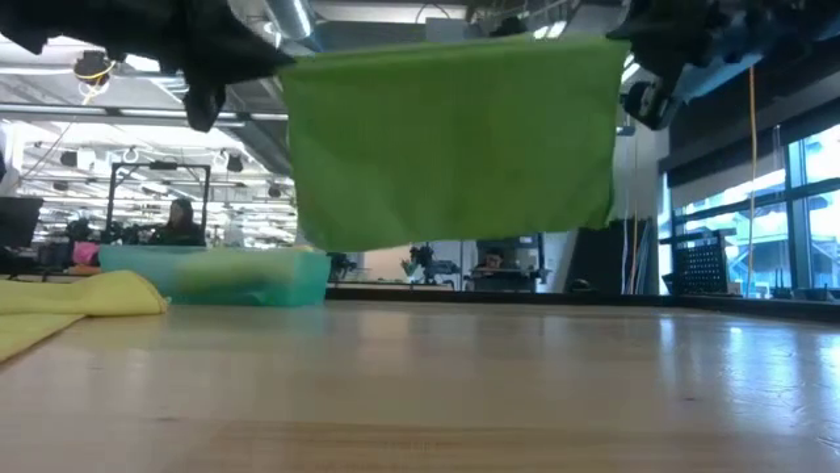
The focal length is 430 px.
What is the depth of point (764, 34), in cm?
40.7
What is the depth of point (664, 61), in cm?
39.4
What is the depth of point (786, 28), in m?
0.412
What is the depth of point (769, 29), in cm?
40.6
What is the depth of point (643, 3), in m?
0.447
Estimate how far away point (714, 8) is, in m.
0.374
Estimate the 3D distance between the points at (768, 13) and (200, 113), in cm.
53.9
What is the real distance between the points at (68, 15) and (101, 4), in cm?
3.1
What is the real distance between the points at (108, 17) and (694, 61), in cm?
51.1
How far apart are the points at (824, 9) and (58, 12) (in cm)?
66.6
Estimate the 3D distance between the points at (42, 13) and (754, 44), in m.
0.618
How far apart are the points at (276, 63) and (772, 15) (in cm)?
45.9
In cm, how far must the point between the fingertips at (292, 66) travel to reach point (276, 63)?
1.5
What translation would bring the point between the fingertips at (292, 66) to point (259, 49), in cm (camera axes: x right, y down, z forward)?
-2.3, -0.8, -1.7
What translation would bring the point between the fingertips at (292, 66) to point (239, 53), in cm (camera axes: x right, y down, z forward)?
-3.4, 0.0, -2.8
